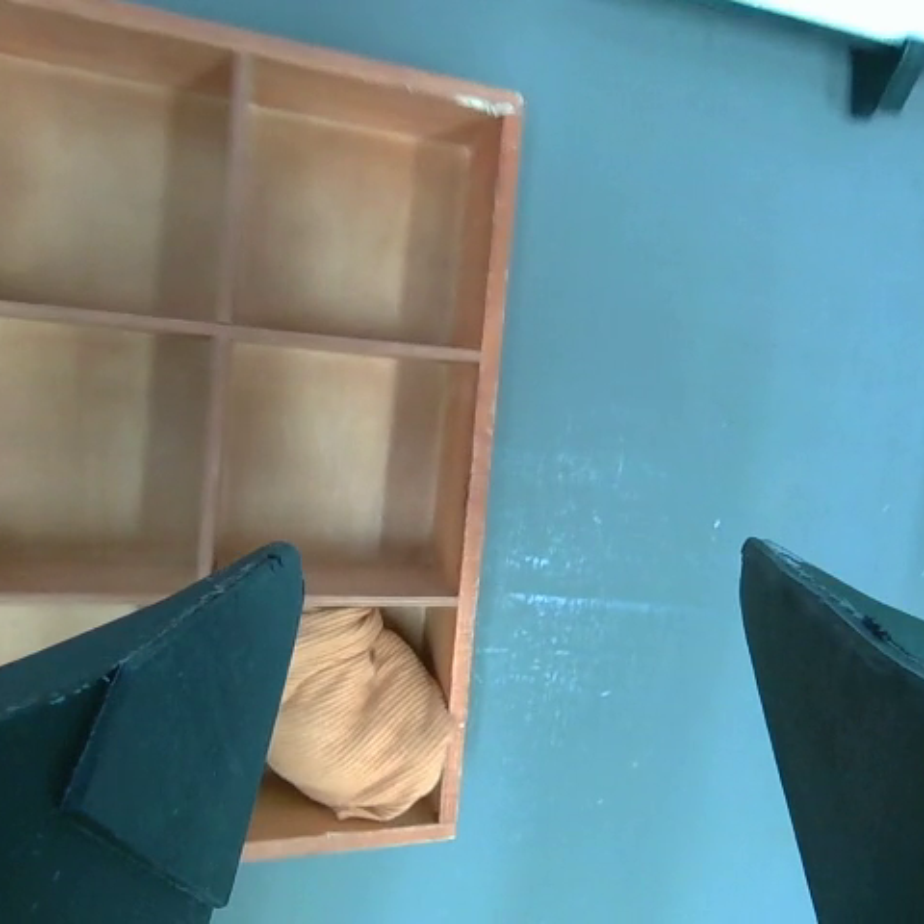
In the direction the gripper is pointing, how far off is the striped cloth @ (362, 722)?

Looks like 14 millimetres.

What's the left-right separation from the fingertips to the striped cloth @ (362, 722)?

About 52 millimetres to the left, I think.

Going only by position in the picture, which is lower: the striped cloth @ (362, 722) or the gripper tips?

In the picture, the striped cloth @ (362, 722) appears lower than the gripper tips.

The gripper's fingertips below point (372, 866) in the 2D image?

No.

